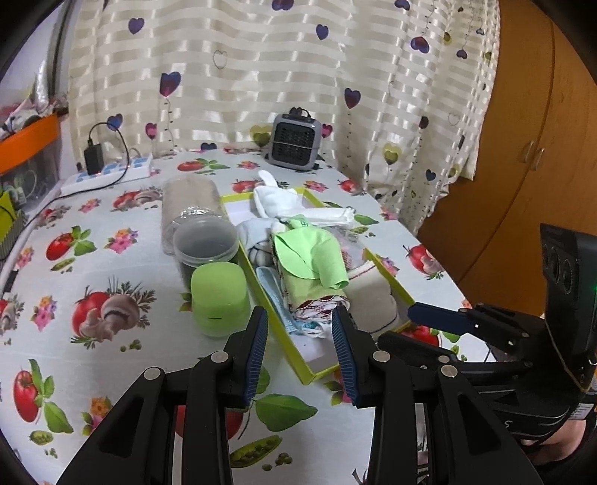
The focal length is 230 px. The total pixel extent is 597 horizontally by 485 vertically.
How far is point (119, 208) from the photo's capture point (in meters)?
0.317

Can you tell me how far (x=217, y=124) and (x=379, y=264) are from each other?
1.741ft

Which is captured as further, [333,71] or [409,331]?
[333,71]

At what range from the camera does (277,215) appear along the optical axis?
0.316 metres

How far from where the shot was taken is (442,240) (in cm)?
91.6

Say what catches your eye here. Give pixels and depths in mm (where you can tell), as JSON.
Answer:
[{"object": "wooden cupboard", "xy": [522, 149]}, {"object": "grey heater", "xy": [295, 142], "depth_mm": 492}, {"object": "beige roll", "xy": [373, 302], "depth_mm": 205}, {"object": "green-lidded jar", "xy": [220, 299], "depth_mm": 171}, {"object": "clear jar", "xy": [202, 231]}, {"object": "power strip", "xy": [108, 172], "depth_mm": 364}]

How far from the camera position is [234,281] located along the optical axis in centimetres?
18.5

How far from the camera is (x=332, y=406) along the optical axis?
0.563ft

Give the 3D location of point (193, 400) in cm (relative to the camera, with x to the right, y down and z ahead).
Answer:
(-3.2, 4.5, 5.5)

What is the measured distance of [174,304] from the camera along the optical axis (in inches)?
8.61

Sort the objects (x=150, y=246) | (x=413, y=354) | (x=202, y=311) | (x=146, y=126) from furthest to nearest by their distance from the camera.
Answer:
1. (x=146, y=126)
2. (x=150, y=246)
3. (x=202, y=311)
4. (x=413, y=354)

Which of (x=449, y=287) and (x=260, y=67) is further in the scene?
(x=260, y=67)

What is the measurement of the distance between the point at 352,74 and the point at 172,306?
0.699 meters

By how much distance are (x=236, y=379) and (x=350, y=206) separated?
421mm

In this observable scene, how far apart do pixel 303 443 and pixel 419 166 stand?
99.8 centimetres

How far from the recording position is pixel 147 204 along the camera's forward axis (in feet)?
1.108

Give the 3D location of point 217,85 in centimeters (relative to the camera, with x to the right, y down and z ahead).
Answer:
(-19.9, -41.4, 42.9)

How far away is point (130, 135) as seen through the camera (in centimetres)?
42.3
